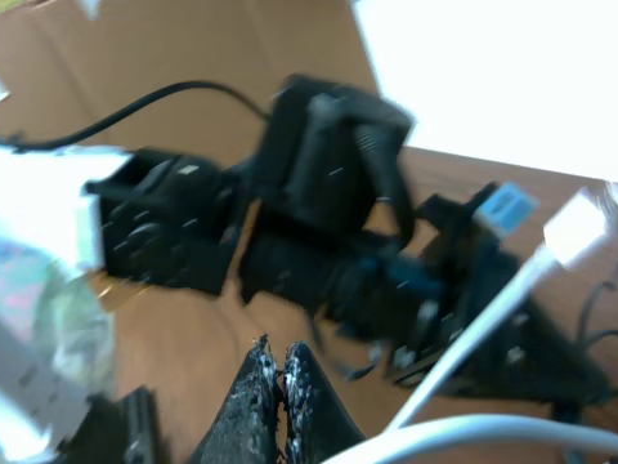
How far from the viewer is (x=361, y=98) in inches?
8.02

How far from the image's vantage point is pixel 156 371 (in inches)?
25.96

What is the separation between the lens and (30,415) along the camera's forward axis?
0.32 m

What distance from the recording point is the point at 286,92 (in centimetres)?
18.3

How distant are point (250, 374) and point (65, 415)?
1.173 feet

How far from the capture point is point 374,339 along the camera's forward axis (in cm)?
22.6

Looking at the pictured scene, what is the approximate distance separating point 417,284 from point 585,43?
54.1cm

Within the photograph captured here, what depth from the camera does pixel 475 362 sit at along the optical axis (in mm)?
210

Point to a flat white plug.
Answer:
[576,226]

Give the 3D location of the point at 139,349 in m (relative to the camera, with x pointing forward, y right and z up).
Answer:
(0.732, -0.308, -0.214)

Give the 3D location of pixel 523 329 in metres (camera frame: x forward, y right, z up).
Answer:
(0.227, 0.110, -0.050)

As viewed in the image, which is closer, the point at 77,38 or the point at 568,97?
the point at 568,97

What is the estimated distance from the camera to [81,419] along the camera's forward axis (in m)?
0.36

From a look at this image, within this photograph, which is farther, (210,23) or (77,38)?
(210,23)

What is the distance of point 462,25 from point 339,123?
2.200 ft

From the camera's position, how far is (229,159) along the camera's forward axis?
36.61 inches

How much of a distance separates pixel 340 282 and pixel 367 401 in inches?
12.12

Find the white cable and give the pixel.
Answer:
(489, 328)

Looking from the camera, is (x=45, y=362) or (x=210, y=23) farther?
(x=210, y=23)
